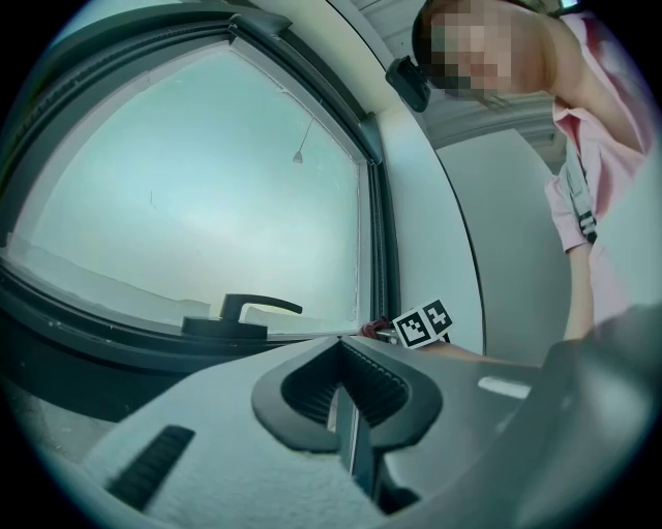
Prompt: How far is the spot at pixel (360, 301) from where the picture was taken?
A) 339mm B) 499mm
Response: B) 499mm

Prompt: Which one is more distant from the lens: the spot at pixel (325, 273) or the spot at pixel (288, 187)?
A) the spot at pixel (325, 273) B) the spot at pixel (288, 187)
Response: A) the spot at pixel (325, 273)

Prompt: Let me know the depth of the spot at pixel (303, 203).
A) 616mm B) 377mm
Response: B) 377mm

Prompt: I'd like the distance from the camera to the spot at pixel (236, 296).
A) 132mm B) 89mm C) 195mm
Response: C) 195mm

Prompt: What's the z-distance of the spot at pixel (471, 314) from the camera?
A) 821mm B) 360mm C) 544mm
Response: B) 360mm

